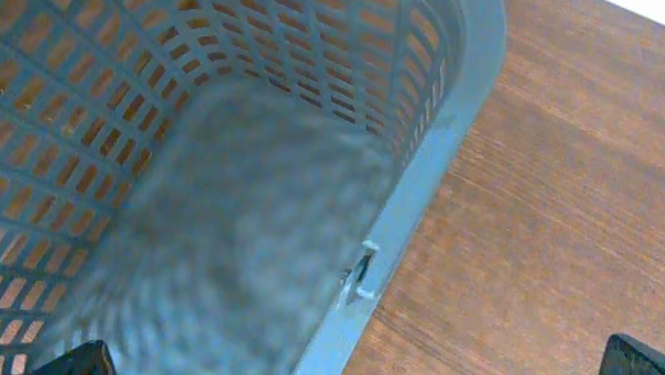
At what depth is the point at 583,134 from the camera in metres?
0.482

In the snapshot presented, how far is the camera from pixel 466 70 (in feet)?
0.690

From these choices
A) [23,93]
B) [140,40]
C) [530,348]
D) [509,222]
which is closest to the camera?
[23,93]

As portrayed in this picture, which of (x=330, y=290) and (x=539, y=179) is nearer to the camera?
(x=330, y=290)

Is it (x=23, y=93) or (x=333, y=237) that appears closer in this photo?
(x=23, y=93)

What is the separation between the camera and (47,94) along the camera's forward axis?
1.145 feet

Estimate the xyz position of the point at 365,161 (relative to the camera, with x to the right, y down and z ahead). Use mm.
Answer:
(32, -25, 474)

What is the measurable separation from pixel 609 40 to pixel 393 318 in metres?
0.368

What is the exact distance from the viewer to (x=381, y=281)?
7.64 inches

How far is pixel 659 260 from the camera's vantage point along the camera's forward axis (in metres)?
0.440

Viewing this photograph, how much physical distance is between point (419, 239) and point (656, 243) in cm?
22.3

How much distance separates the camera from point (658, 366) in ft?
0.253

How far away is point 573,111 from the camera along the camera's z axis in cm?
49.0

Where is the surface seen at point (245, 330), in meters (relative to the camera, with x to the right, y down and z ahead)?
(-0.078, 0.129, 0.448)

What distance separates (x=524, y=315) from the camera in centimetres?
44.6

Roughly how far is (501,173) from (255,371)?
298mm

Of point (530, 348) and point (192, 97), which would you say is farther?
point (192, 97)

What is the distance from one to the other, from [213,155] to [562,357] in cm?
38.1

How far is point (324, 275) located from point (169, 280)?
14.7 cm

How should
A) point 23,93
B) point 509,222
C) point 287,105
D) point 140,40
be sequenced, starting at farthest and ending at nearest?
point 287,105
point 509,222
point 140,40
point 23,93

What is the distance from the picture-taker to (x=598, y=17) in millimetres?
512

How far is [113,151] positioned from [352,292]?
328 mm

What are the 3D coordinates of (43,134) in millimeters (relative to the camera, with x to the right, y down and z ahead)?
(-202, -37, 356)
